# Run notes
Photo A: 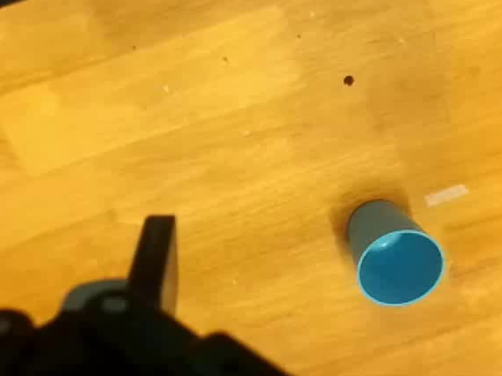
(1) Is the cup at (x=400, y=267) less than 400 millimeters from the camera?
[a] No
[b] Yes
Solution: [a] No
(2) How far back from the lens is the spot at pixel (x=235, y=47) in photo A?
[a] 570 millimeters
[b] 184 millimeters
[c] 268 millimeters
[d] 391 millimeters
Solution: [a] 570 millimeters
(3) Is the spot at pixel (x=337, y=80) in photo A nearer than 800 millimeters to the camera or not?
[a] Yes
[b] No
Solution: [a] Yes
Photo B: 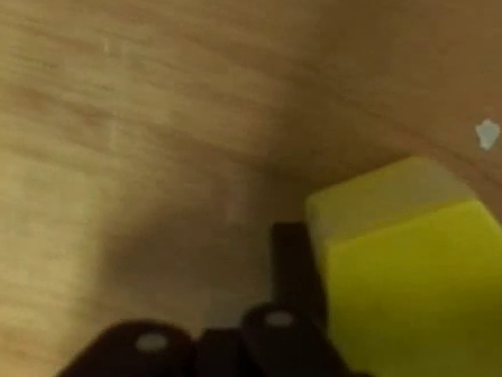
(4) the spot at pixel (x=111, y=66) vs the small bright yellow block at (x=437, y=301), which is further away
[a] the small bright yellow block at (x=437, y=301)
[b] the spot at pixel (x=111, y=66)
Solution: [b] the spot at pixel (x=111, y=66)
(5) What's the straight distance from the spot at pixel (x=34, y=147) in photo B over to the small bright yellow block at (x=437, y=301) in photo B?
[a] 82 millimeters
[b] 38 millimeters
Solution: [a] 82 millimeters
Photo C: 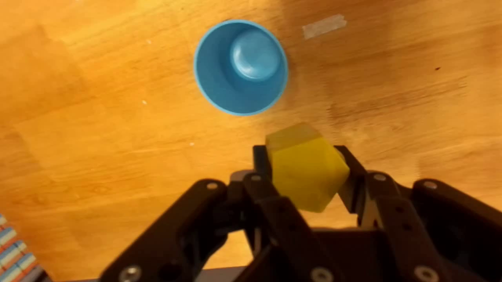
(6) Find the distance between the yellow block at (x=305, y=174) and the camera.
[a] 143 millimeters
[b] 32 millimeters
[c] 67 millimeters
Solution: [a] 143 millimeters
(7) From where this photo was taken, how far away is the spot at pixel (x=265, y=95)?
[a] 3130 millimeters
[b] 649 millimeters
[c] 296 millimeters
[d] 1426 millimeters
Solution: [c] 296 millimeters
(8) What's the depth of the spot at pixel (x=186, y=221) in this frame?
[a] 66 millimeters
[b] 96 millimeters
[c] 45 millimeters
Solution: [b] 96 millimeters
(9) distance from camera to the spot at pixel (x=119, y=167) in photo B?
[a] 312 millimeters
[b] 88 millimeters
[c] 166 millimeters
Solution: [c] 166 millimeters
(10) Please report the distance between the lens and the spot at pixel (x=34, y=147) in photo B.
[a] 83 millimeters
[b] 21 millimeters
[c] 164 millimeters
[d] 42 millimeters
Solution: [c] 164 millimeters
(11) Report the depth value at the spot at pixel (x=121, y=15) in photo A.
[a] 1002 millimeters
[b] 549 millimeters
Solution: [b] 549 millimeters
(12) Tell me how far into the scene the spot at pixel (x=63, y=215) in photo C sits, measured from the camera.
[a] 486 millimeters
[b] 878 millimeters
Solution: [a] 486 millimeters
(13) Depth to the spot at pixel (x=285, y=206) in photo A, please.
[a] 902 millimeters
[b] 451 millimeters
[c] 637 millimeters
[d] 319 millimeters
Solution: [c] 637 millimeters
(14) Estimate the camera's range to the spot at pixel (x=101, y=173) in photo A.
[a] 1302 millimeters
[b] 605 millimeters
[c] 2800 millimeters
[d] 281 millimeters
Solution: [b] 605 millimeters
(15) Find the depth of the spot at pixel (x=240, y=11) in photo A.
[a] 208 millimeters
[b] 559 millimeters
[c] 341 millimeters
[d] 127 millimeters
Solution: [b] 559 millimeters
